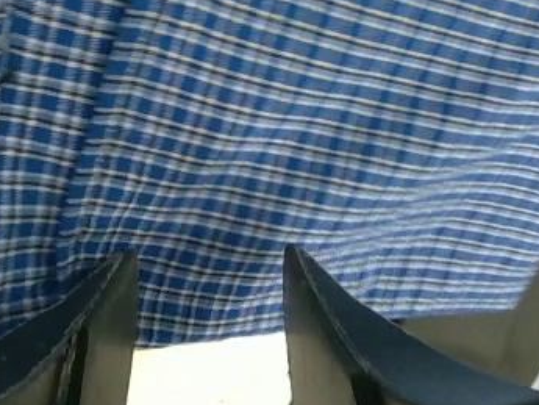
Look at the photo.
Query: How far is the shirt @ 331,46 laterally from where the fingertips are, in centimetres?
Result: 3.0 cm right, more or less.
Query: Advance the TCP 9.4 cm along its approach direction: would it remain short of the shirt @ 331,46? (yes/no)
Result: no
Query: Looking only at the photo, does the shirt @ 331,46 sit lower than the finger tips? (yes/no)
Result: No.
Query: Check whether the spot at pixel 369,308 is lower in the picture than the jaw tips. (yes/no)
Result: Yes.
